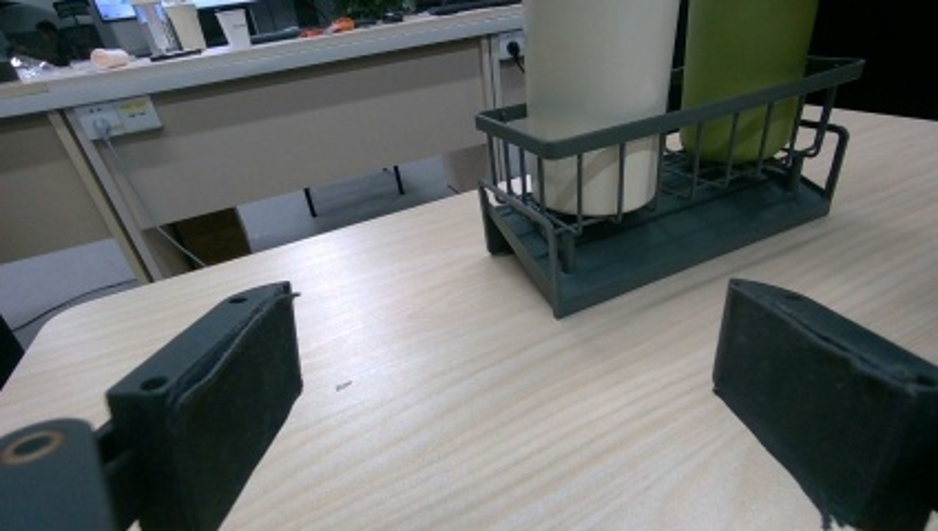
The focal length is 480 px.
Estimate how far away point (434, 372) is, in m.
0.26
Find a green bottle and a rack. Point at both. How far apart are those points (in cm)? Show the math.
Green bottle: at (746, 34), depth ≈ 28.8 cm
Rack: at (724, 204), depth ≈ 33.3 cm
Gap across the image ≈ 9.8 cm
Depth gap = 33.3 − 28.8 = 4.5 cm
Distance = √(gap across the image² + depth gap²) = √(9.8² + 4.5²) = 10.8 cm
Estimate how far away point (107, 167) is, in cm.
125.6
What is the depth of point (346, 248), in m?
0.40
